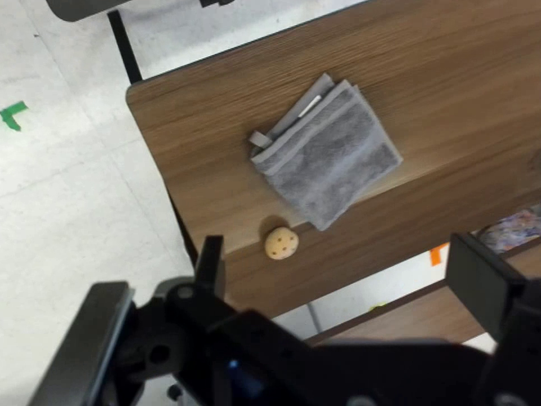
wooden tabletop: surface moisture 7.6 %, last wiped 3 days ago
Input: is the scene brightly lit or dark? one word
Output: Bright
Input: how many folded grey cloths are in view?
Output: There is one folded grey cloth.
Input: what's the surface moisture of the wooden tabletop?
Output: The wooden tabletop's surface moisture is 7.6 %.
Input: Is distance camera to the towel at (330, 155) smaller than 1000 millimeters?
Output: yes
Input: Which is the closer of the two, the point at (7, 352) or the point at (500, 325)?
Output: point at (500, 325)
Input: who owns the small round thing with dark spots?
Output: The photo can't tell me who owns it.
